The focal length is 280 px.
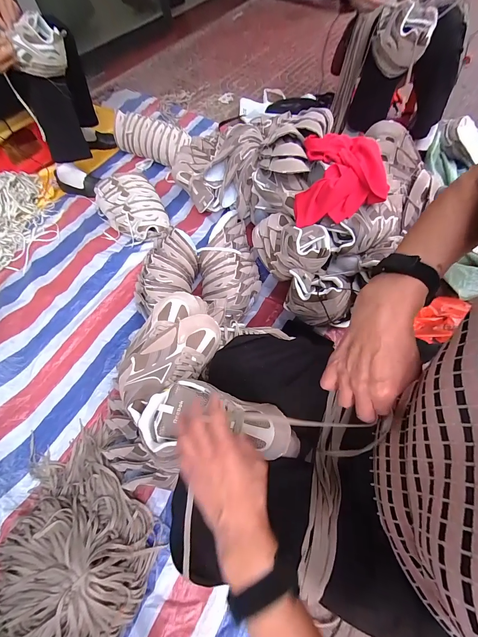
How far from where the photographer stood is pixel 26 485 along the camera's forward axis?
709mm

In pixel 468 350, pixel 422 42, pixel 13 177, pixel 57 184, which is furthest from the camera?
pixel 57 184

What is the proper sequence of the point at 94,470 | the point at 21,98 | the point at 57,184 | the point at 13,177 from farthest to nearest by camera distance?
the point at 57,184, the point at 13,177, the point at 21,98, the point at 94,470

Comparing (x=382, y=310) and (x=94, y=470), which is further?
(x=94, y=470)

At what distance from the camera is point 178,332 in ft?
1.774

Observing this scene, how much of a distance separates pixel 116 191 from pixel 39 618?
3.676ft

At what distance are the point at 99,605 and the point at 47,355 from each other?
2.092 feet

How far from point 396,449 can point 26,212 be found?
138.3 cm

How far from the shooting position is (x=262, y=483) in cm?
32.1

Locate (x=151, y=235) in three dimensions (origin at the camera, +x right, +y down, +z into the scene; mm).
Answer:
(-324, -307, 1024)

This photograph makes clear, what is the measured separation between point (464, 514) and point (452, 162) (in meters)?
1.442

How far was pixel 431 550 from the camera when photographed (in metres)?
0.212

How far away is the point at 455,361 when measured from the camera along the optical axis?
236 millimetres

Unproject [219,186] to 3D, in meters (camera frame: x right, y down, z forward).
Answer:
(-0.070, -0.477, 1.003)

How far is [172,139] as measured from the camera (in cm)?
110.8

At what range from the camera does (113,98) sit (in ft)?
4.665

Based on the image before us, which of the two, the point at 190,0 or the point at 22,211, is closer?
the point at 22,211

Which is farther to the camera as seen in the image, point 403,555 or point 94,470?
point 94,470

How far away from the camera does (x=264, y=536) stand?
0.917 ft

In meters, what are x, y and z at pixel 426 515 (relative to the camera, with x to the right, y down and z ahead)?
(0.155, 0.164, 0.230)

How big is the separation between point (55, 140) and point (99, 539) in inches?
49.76

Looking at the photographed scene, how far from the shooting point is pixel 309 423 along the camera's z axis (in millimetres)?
367

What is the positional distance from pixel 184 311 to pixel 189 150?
773mm
